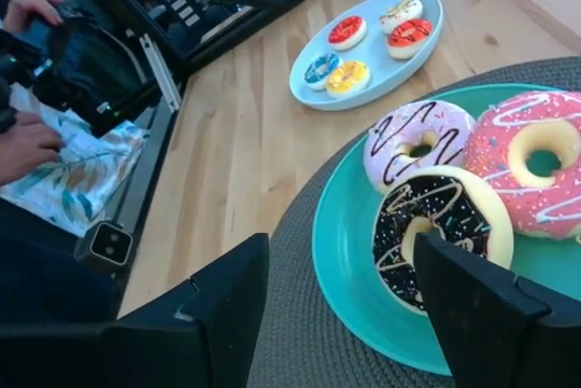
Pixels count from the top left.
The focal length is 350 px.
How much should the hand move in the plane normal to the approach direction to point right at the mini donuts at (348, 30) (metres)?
To center the mini donuts at (348, 30) on the tool axis, the gripper moves 0.027 m right and 0.091 m up.

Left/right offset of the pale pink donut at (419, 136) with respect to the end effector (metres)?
Something like 0.063 m right.

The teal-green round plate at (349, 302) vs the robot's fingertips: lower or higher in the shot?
The teal-green round plate at (349, 302) is lower in the shot.

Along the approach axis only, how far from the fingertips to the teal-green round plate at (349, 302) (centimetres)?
8.8 cm in the pointing direction.

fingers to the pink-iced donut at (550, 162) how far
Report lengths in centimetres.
It measures 15.6 cm.

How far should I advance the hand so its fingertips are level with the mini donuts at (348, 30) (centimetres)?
Around 37.7 cm to go.

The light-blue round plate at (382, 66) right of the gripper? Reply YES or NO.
YES

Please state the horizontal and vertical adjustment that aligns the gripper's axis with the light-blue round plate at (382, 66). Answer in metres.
It's 0.059 m right and 0.051 m up in the gripper's frame.

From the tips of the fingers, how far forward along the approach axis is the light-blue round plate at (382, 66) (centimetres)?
About 30.2 cm, forward only.

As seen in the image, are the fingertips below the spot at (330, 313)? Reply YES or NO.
NO.

